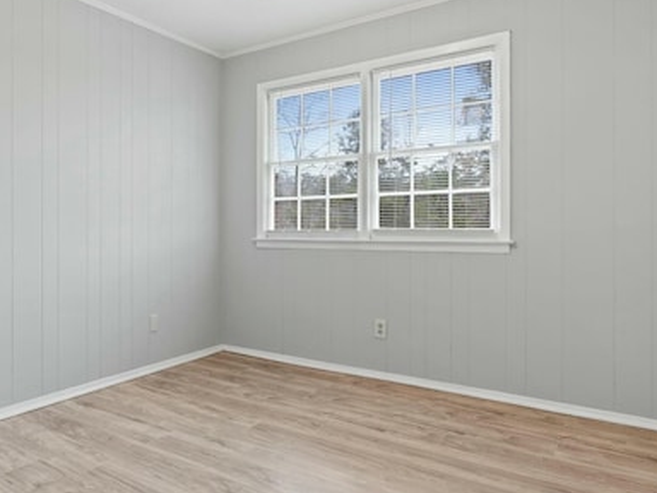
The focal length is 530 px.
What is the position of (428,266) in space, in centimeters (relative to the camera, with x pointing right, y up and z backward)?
(64, -13, -372)

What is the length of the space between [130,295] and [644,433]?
3144 mm

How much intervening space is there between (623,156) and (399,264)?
1.42 m

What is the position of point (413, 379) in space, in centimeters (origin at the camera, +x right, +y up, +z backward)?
(55, -90, -377)

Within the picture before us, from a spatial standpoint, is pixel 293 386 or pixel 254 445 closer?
pixel 254 445

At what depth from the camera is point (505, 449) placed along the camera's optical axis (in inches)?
108

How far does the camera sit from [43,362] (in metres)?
3.03

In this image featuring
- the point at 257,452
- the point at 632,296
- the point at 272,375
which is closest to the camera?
the point at 257,452

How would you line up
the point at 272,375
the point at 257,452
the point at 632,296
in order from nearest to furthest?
1. the point at 257,452
2. the point at 632,296
3. the point at 272,375

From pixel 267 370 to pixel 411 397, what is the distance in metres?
1.10

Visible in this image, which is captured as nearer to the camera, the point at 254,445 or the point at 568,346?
the point at 254,445

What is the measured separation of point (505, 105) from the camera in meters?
3.46

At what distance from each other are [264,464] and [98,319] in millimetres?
1670

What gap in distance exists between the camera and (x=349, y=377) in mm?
3891

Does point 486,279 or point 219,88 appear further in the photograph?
point 219,88

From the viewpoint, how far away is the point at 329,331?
4.09m

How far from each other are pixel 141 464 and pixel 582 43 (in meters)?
3.26

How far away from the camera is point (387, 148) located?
12.8 feet

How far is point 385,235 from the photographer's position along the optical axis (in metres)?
3.87

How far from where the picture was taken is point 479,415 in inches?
127

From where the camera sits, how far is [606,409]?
128 inches

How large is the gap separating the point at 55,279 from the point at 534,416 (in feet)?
9.66

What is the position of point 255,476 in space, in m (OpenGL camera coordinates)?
(-0.33, -1.00, -2.29)
